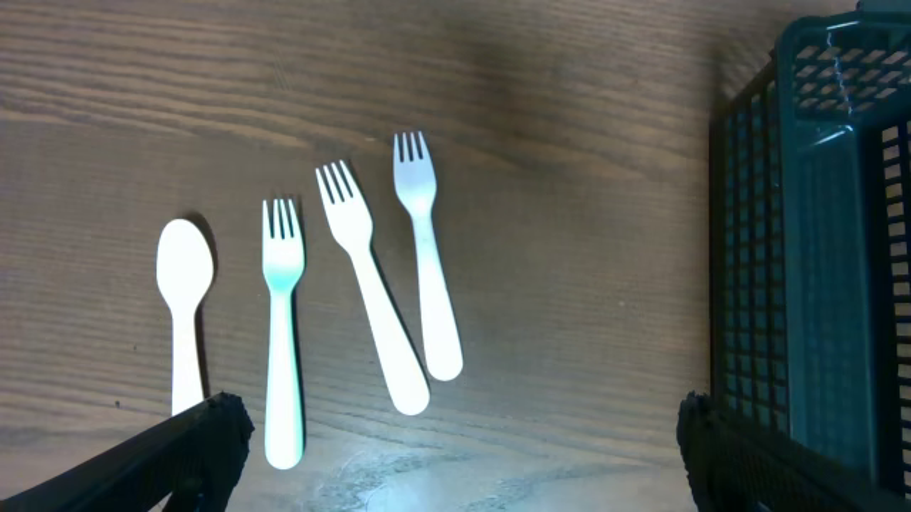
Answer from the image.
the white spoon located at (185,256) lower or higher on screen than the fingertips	higher
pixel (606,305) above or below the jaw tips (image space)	above
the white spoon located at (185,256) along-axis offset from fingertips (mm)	183
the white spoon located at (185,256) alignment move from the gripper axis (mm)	left 169, down 52
